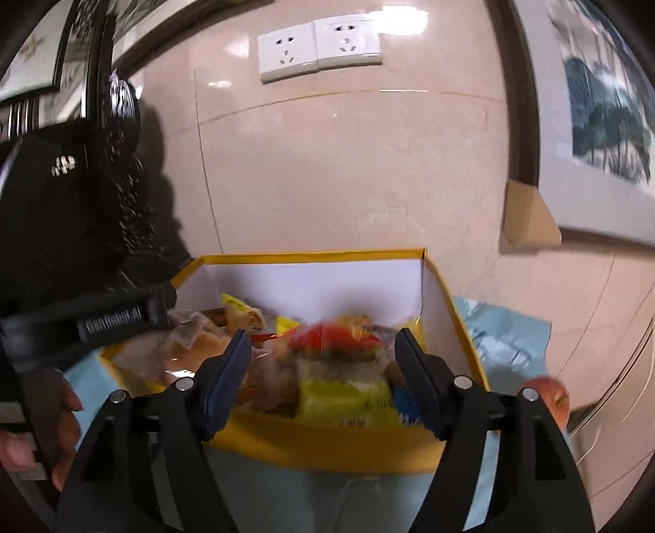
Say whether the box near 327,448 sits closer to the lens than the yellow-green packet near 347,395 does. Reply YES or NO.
YES
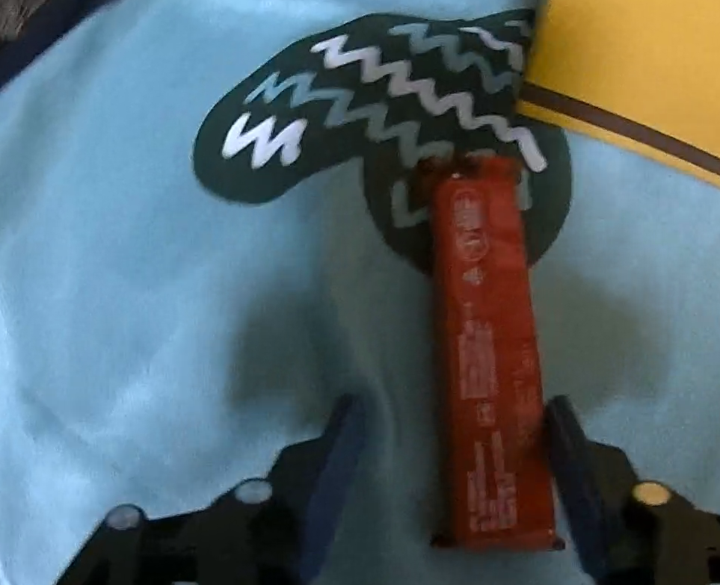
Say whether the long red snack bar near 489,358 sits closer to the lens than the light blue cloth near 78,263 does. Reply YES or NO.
YES
